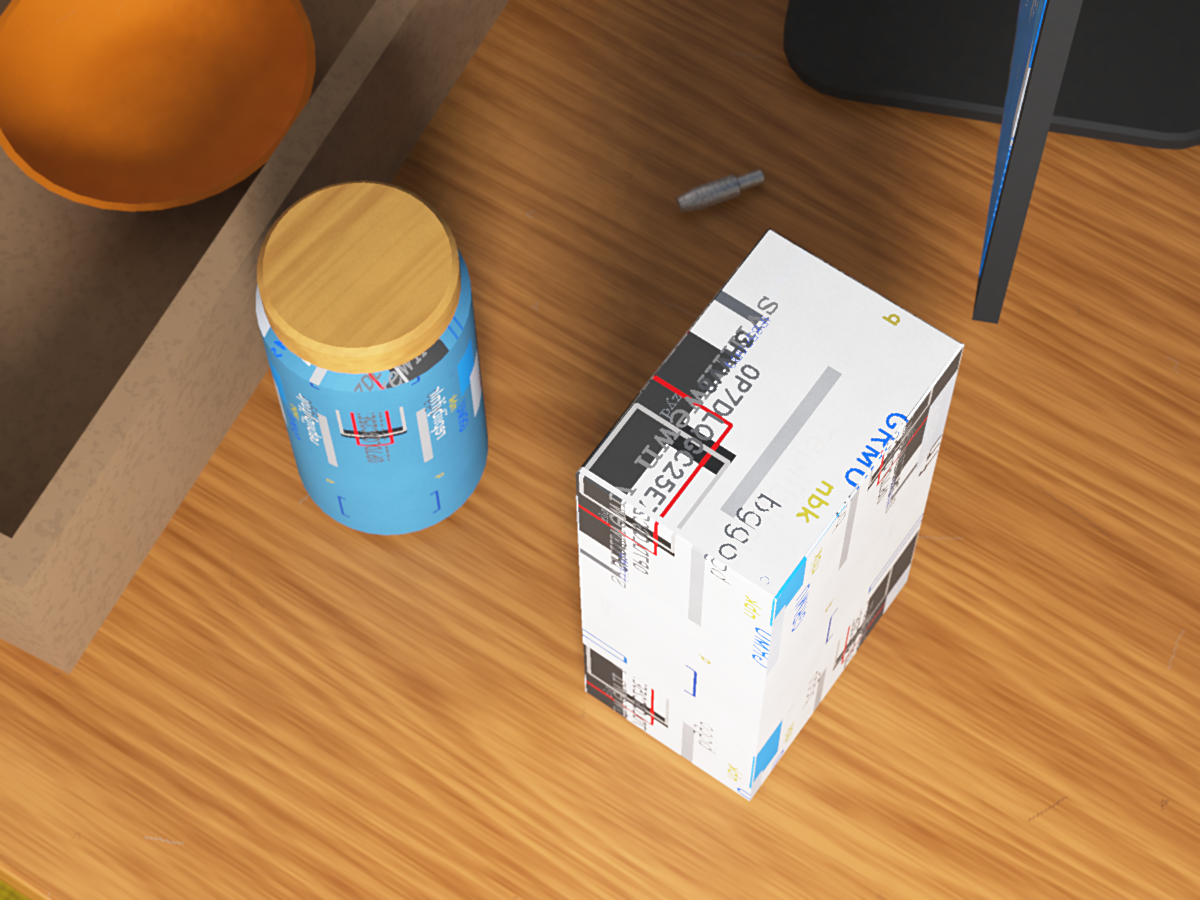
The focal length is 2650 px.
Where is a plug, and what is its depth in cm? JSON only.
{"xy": [718, 191], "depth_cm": 96.2}
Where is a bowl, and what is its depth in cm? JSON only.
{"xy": [150, 94], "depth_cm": 98.4}
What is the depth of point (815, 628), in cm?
79.5
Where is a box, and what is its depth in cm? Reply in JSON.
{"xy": [758, 508], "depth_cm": 72.6}
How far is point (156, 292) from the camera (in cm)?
95.3
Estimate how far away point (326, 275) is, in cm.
80.4
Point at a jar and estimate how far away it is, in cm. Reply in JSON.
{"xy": [374, 355], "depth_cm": 79.5}
